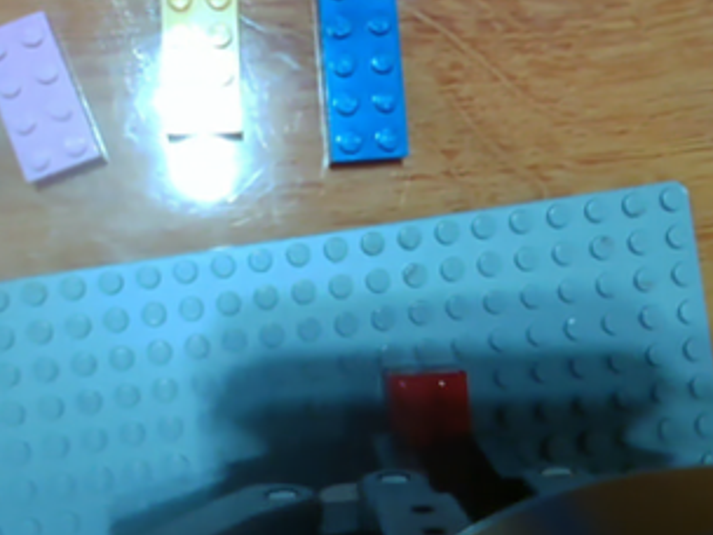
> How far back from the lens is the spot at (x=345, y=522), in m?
0.138 m
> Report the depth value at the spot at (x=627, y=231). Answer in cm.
23.4 cm
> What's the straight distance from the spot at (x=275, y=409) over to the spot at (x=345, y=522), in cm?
8.7 cm
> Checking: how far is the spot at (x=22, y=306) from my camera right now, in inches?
8.6 in
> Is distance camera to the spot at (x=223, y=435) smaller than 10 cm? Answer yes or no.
No
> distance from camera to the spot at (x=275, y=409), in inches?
8.8 in
